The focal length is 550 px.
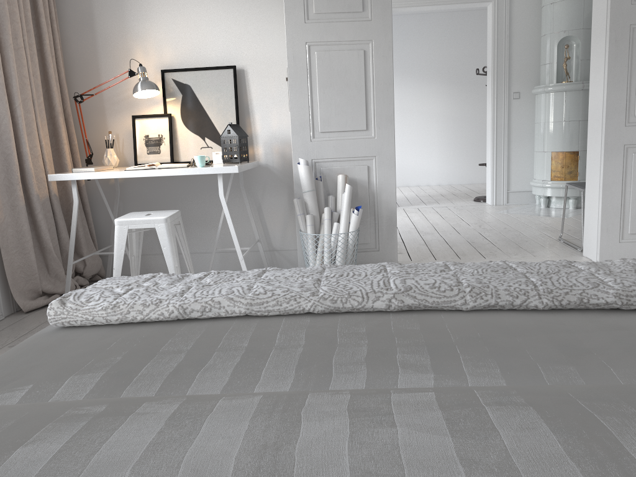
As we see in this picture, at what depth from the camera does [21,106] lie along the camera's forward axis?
121 inches

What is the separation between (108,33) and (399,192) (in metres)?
5.68

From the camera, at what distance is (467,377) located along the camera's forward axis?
0.82 metres

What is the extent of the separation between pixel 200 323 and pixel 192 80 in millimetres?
2794

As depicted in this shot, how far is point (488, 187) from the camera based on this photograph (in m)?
6.71

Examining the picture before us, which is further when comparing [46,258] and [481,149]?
[481,149]

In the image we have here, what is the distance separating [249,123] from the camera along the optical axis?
3.65 meters

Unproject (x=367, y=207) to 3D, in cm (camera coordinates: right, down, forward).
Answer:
(32, -19, 362)

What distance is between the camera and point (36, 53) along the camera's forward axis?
3316mm

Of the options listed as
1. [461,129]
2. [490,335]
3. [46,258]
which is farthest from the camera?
[461,129]

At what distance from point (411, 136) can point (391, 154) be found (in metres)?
5.91

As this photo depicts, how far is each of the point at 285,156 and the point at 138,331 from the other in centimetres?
268

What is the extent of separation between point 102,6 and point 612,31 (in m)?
3.20

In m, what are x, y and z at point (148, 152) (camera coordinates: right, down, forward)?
(-1.11, -0.55, 3.61)

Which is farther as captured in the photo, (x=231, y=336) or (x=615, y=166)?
(x=615, y=166)

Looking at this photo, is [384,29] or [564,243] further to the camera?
[564,243]

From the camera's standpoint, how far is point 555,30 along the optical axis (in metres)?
5.81

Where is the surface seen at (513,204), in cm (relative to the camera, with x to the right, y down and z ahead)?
(234, -38, 660)

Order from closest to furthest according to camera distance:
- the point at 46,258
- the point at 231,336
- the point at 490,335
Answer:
the point at 490,335 → the point at 231,336 → the point at 46,258

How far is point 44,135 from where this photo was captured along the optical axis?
132 inches

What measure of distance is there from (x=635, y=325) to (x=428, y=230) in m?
4.19

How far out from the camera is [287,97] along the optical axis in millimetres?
3605

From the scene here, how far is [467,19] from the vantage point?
8.87m
